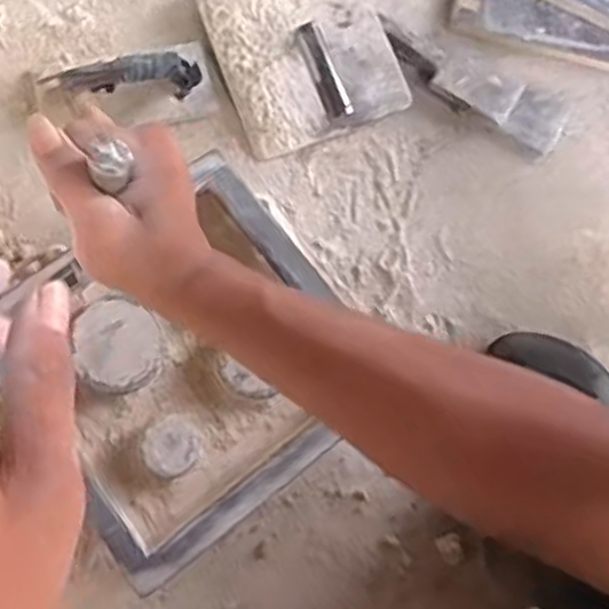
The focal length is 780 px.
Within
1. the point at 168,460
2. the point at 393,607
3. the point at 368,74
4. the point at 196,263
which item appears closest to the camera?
the point at 196,263

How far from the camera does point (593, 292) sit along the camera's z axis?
2.620ft

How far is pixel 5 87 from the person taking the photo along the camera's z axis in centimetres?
74.0

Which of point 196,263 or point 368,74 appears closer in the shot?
point 196,263

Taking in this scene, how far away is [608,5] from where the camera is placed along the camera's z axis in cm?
83.9

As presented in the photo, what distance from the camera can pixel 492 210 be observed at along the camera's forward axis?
31.51 inches

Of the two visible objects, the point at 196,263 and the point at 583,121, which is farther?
the point at 583,121

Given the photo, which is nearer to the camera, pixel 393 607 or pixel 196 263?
pixel 196 263

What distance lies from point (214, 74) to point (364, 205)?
0.201 m

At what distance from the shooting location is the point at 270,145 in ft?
2.545

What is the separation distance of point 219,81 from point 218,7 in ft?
0.258

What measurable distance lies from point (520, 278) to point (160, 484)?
0.399 metres

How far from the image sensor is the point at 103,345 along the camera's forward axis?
1.947 ft

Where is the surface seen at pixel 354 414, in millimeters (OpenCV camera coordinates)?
(23, 54, 414)

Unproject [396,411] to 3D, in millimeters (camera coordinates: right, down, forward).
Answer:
(43, 51, 410)

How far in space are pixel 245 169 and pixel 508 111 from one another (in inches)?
10.49

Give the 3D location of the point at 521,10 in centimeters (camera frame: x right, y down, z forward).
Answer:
(22.2, -30.6, 83.3)

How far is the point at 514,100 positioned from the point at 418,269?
0.198m

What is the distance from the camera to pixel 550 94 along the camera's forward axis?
0.832 meters

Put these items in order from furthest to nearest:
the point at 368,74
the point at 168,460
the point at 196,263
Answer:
the point at 368,74, the point at 168,460, the point at 196,263

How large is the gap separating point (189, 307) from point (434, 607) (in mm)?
439

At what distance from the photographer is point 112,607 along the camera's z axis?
66.7cm

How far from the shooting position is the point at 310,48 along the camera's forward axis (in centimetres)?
73.0
